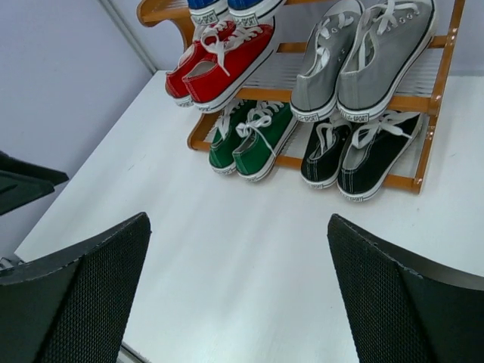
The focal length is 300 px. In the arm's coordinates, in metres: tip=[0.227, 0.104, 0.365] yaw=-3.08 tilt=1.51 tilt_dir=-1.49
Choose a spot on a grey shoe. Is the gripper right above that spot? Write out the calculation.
Grey shoe: pixel (397, 29)
Going straight down, the gripper lands at: (331, 331)
Error right in the image ≈ 0.166 m
Error up in the image ≈ 0.306 m
Image right, in the arm's axes = (cos(yaw), sin(yaw)) = (cos(-3.08), sin(-3.08)) = (-0.998, -0.062)
Image up, in the arm's axes = (-sin(yaw), cos(yaw)) = (0.062, -0.998)
Move = error right × image right + error up × image up = 0.166 × (-0.998, -0.062) + 0.306 × (0.062, -0.998) = (-0.147, -0.316) m
Goal = tip + move = (0.227, 0.104) + (-0.147, -0.316) = (0.080, -0.212) m
Length of the move = √((-0.147)² + (-0.316)²) = 0.349 m
Lined up (within 0.02 m)? 0.349 ≥ 0.02, so no
